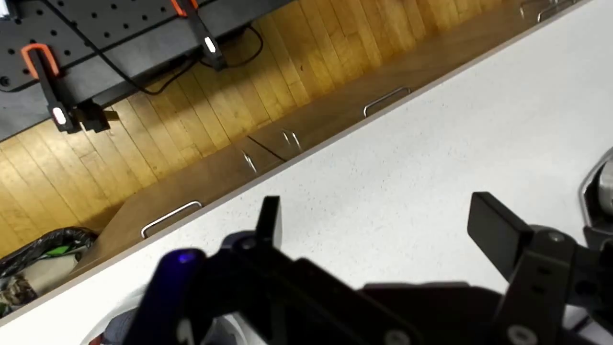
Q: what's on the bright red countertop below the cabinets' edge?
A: the countertop isn't red, it's white with a speckled look.
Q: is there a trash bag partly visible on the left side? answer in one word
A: yes
Q: Camera distance of the wood-plank floor at (306, 67)?
A: 53.7 in
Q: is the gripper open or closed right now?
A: the gripper is open, with a wide gap between its two black fingers.
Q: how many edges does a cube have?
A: a cube has 12 edges.
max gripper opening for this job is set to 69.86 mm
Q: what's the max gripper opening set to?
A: the max gripper opening is set to 69.86 mm.
